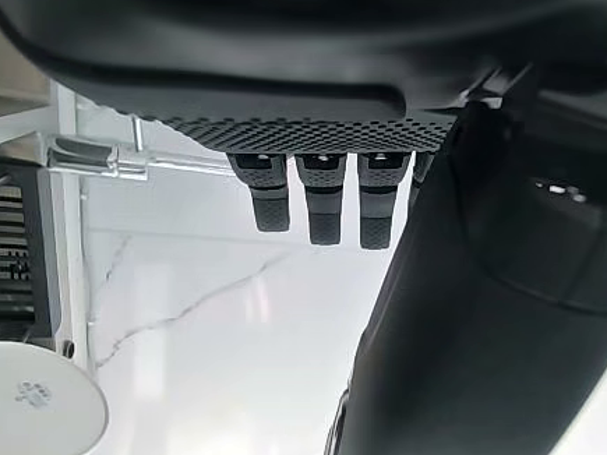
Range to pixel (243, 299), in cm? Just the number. 73.8
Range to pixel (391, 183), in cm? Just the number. 16.6
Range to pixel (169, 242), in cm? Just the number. 68.2
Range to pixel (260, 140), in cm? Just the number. 10.8
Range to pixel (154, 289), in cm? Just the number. 70.4
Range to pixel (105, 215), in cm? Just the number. 65.3
